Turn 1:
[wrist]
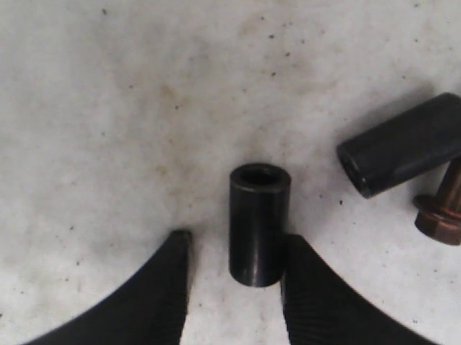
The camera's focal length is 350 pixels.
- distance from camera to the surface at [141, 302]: 7.5 cm.
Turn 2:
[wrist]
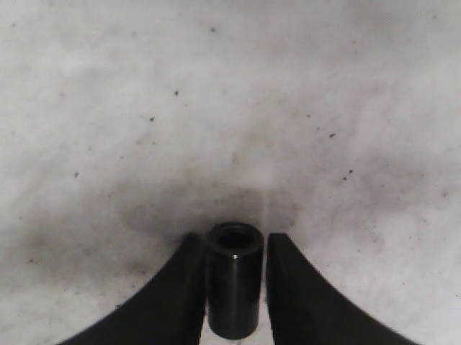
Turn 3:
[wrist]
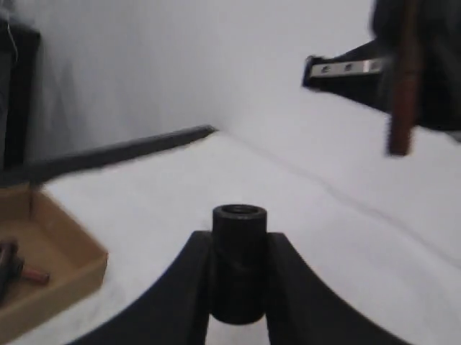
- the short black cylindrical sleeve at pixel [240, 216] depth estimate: 10.5 cm.
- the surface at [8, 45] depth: 125.1 cm.
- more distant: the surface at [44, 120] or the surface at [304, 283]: The surface at [44, 120].
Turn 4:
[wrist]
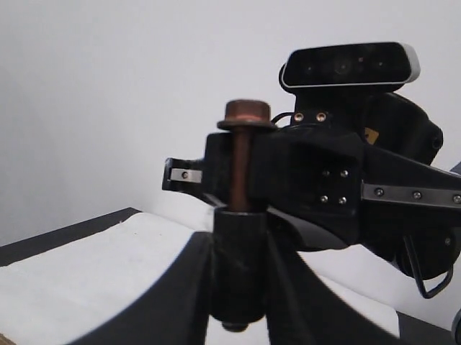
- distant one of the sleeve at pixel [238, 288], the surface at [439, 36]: The surface at [439, 36].
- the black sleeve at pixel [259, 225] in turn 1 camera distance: 9.7 cm.
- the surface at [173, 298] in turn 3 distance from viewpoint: 7.7 cm.
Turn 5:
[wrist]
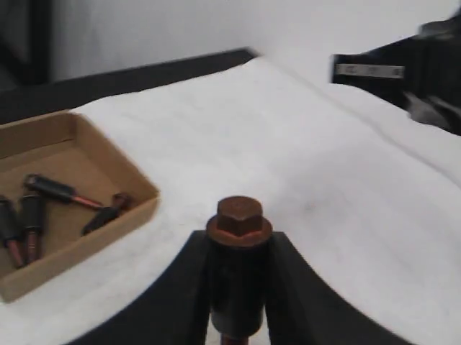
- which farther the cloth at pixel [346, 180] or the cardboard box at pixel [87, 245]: The cloth.
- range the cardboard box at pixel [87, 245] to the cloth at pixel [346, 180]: 40.9 cm.
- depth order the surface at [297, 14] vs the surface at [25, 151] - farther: The surface at [297, 14].
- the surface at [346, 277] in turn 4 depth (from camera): 73.0 cm.
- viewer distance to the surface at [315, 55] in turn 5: 72.4 cm.
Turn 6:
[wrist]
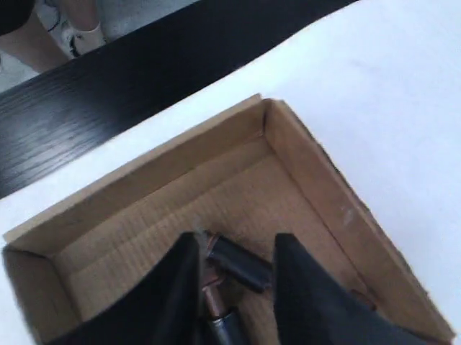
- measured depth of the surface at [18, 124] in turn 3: 143.1 cm.
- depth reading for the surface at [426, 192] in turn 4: 16.1 cm.
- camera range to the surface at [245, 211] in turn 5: 10.6 cm.
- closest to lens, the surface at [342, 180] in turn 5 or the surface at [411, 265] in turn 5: The surface at [411, 265] in turn 5.
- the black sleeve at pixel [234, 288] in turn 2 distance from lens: 10.6 cm.
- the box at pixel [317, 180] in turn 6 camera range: 19.8 cm.
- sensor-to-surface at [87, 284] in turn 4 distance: 56.0 cm.
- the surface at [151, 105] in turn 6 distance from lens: 23.4 cm.
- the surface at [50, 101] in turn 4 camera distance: 95.1 cm.
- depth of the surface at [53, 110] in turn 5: 46.1 cm.
